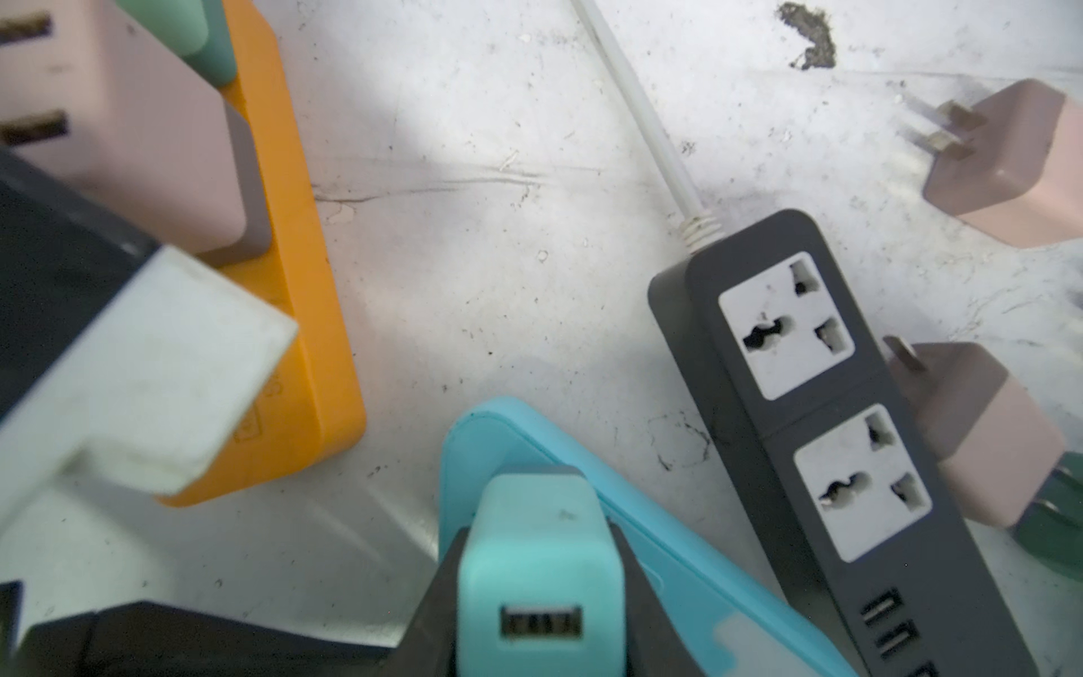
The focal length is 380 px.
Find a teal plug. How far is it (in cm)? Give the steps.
Location: (539, 567)
Opposite edges: (458, 571), (623, 571)
Apparent size = 623 - 458 = 165 px
Actual size ≈ 2.7 cm
Depth = focal length × actual size / apparent size = 380 × 2.7 / 165 = 6.2 cm
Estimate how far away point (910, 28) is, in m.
0.165
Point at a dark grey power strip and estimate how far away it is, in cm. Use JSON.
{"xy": [874, 555], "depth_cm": 11.4}
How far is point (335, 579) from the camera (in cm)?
13.2
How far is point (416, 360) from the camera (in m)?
0.141
